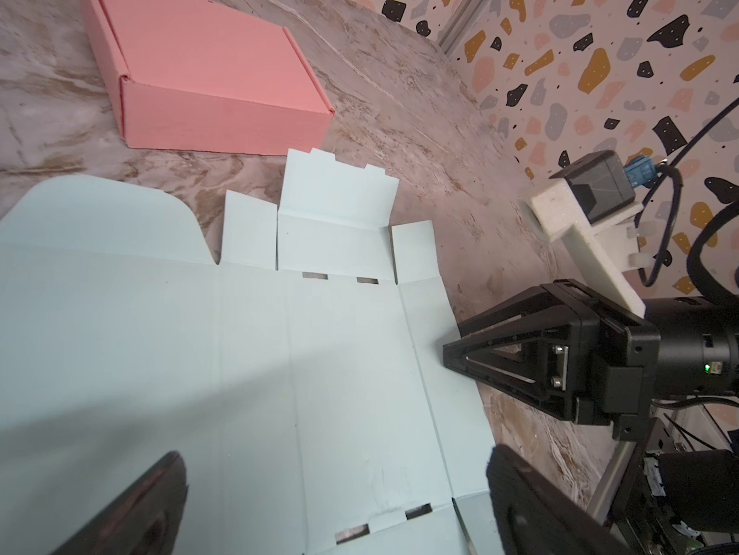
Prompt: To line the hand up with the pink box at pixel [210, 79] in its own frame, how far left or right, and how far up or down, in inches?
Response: 3.1 in to the left / 4.4 in up

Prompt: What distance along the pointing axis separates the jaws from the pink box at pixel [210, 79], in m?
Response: roughly 0.176 m

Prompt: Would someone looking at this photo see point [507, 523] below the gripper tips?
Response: yes

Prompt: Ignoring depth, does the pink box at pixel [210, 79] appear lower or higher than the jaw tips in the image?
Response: higher

